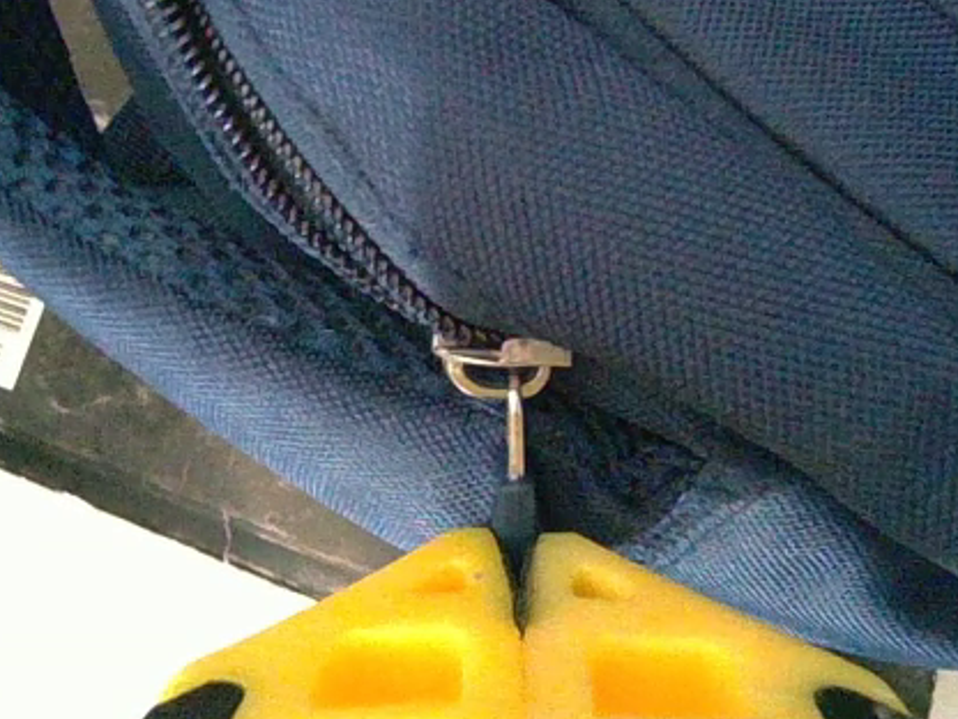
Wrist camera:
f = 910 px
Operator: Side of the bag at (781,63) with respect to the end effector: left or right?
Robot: right
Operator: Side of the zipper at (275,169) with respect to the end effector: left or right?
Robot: left
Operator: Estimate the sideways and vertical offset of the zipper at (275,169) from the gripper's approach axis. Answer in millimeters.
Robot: left by 29 millimeters / up by 35 millimeters
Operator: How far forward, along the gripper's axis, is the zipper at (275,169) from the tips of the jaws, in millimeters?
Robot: 29 millimeters
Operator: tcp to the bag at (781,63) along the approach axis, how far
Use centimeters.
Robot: 2.5 centimeters
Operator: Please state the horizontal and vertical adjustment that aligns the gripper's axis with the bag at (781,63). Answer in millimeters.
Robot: right by 26 millimeters / up by 48 millimeters
